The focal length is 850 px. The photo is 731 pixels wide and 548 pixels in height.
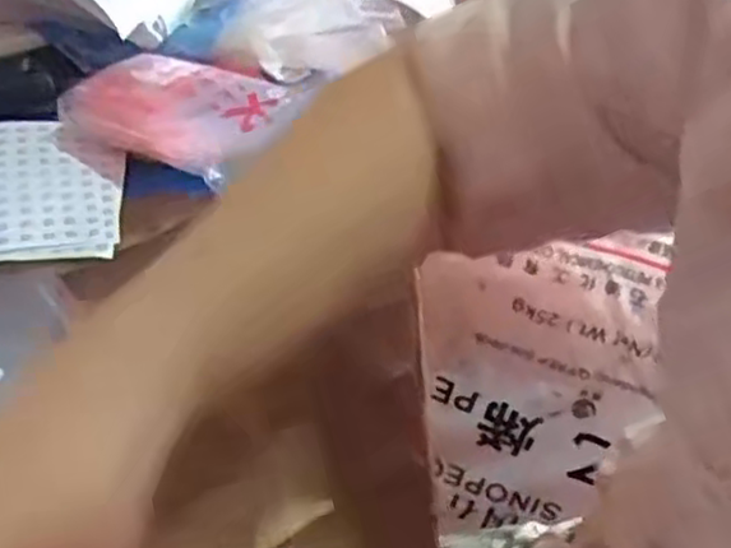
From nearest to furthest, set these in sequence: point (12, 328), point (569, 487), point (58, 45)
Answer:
point (12, 328) → point (58, 45) → point (569, 487)

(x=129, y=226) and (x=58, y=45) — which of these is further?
(x=58, y=45)

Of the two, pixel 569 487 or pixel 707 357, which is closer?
pixel 707 357

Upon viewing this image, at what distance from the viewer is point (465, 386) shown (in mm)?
685

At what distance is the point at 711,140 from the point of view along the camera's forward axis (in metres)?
0.217

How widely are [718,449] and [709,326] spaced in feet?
0.109

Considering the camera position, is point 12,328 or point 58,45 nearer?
point 12,328

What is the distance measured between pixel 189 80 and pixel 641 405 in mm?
403

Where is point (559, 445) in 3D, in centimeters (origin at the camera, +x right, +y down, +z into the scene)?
(15.2, 13.7, 68.2)

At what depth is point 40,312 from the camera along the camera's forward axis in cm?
39.8

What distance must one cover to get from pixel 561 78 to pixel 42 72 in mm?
429

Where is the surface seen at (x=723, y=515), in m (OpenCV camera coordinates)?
(0.098, 0.067, 0.240)

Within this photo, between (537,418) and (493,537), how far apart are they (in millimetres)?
200

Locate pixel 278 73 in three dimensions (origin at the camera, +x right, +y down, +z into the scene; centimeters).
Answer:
(-6.0, -13.5, 58.0)

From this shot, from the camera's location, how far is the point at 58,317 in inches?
15.48

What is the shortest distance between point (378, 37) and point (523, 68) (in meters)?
0.315

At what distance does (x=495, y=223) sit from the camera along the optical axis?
0.308 m

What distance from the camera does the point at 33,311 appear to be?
39.8cm

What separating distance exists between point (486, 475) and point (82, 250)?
1.348 ft

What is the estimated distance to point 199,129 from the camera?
466 millimetres

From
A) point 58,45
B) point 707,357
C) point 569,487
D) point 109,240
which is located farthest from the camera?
point 569,487

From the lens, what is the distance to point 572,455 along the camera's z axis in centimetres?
68.0

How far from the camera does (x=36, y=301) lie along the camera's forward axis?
404 millimetres
